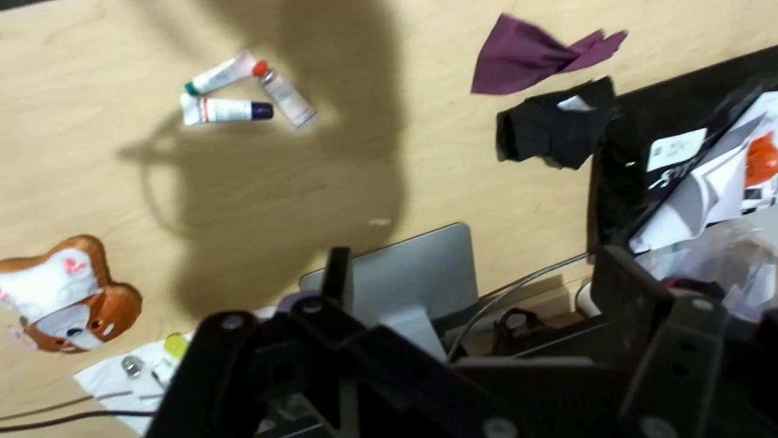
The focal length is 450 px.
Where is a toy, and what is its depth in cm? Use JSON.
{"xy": [70, 298], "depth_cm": 44.1}
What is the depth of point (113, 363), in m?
0.563
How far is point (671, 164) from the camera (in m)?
0.616
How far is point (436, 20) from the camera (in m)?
0.463
